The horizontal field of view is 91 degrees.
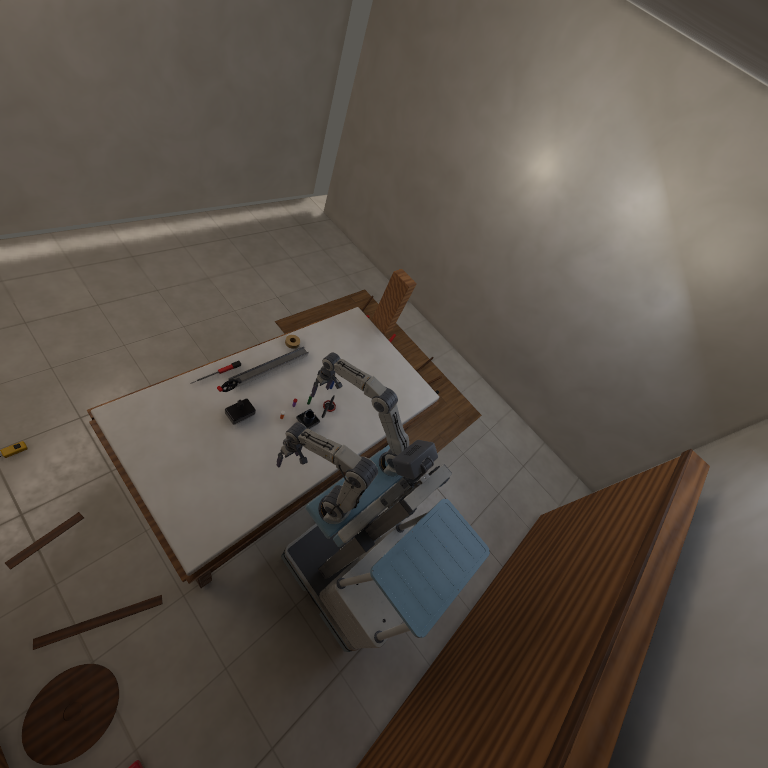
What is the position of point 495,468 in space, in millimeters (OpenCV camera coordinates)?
(1009, 765, 3395)

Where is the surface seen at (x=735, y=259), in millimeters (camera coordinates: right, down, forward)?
(2127, -753, 2271)

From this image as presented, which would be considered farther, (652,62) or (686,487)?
(652,62)

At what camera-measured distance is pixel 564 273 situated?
299.2 centimetres

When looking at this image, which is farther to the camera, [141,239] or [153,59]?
[141,239]

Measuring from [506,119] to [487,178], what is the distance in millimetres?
410

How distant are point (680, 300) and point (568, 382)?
3.416 ft

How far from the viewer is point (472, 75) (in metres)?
2.87

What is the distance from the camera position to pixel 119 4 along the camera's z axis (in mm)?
2485

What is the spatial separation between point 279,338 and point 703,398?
2.98 metres

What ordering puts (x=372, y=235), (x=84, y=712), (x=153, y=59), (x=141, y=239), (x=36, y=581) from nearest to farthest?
(x=84, y=712) < (x=36, y=581) < (x=153, y=59) < (x=141, y=239) < (x=372, y=235)

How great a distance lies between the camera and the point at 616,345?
9.646ft

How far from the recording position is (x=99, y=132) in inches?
115.23

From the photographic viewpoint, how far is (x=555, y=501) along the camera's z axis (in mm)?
3419

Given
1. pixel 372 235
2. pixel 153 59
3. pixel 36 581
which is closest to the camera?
pixel 36 581

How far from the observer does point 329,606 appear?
208.5 cm

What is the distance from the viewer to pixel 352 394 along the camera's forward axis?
230.2 cm

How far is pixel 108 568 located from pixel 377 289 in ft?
10.91

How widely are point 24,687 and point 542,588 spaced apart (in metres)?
2.63

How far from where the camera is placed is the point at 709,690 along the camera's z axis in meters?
1.29

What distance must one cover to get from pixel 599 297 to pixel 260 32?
3.52 metres

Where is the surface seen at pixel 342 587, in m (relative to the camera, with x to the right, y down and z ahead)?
(-0.207, 1.016, 1.873)
